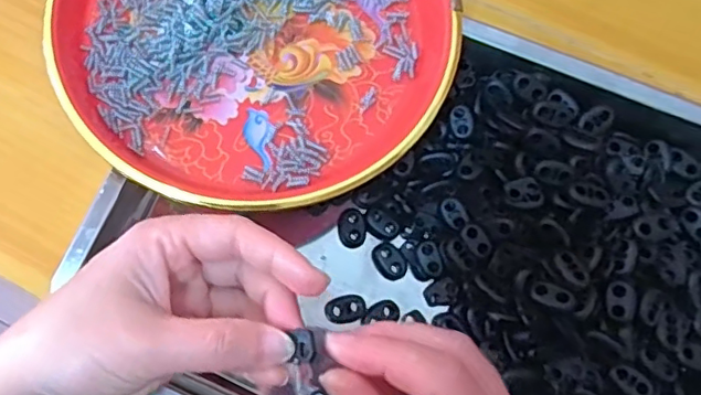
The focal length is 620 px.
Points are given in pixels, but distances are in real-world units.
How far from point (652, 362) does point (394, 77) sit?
20.0 cm

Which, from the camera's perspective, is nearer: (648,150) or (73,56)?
(73,56)

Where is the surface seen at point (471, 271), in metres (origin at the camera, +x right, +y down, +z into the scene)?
(0.062, 0.040, 0.368)

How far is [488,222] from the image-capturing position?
0.376 metres

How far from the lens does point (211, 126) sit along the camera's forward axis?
0.337m

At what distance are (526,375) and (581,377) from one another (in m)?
0.028

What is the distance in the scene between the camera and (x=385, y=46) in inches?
14.43

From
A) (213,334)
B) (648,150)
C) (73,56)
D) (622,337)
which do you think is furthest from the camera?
(648,150)

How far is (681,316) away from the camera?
0.377 meters

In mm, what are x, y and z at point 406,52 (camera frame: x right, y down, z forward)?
(29, -84, 366)

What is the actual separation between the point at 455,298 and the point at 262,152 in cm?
13.7

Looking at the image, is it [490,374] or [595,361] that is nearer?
[490,374]

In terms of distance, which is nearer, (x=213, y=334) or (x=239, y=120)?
(x=213, y=334)

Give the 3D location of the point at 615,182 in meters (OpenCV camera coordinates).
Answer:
(0.139, -0.010, 0.378)

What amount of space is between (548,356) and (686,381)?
0.279 feet

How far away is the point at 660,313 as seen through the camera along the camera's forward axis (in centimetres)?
37.3

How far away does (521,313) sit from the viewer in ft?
1.167

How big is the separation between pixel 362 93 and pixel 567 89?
12.6 centimetres

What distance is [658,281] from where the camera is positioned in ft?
1.220

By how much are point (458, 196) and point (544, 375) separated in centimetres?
10.2

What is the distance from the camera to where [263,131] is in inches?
13.38

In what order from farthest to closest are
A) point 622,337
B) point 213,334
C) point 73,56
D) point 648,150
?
point 648,150 → point 622,337 → point 73,56 → point 213,334

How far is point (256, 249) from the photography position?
0.248 metres
